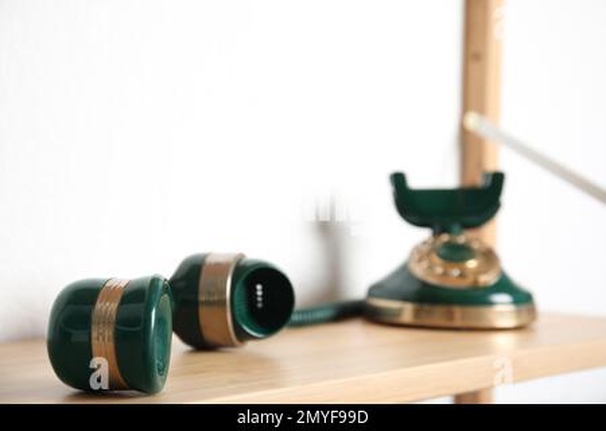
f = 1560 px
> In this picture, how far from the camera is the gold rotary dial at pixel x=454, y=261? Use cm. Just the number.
178.1
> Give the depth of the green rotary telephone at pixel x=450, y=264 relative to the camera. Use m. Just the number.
1.778
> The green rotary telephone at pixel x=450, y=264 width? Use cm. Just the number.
15.9
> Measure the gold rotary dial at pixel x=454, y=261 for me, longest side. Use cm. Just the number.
10.4
